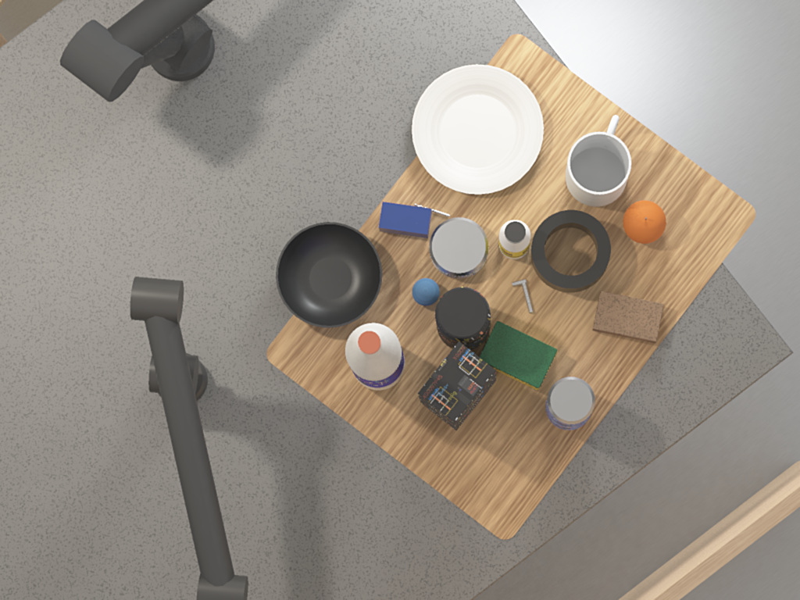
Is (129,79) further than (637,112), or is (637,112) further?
(637,112)

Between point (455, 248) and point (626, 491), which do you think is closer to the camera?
point (455, 248)

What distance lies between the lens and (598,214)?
381.7 centimetres

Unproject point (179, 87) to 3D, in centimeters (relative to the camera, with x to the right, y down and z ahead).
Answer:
(-32.2, -30.9, 386.1)

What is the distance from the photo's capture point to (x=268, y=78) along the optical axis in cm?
385.8

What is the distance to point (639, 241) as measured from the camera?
3773 millimetres

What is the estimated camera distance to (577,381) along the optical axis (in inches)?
144.36

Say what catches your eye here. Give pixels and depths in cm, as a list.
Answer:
- sponge (518, 355): 375.8 cm
- bottle (514, 239): 369.1 cm

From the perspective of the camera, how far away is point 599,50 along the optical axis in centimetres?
468.8

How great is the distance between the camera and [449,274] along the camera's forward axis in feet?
12.409

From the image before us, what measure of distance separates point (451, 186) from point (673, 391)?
0.432m

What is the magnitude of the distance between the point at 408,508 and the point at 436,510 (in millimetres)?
39

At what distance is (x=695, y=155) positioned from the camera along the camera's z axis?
15.287 feet

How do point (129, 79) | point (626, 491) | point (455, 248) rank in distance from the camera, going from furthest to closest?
point (626, 491) > point (455, 248) > point (129, 79)

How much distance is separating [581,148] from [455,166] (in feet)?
0.605

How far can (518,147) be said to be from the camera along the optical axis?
3.824 m

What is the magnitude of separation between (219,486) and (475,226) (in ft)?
1.711

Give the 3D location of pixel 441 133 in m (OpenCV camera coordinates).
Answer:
(0.059, -0.242, 3.835)
